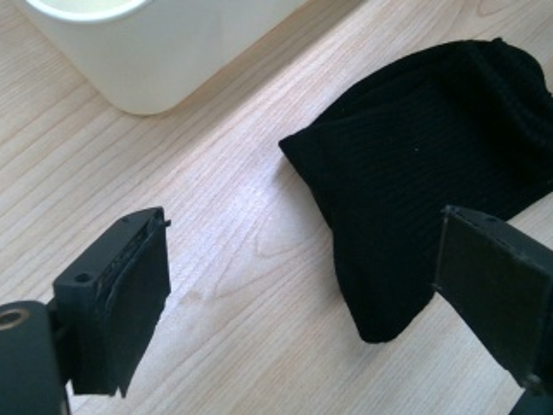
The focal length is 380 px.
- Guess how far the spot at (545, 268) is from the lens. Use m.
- 0.068 m.
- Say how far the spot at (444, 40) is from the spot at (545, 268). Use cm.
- 19.4 cm.
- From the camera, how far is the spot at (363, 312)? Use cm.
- 16.2 cm.
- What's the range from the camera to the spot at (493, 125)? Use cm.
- 19.3 cm.
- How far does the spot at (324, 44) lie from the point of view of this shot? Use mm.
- 214 mm.
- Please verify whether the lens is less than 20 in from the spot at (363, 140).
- Yep.
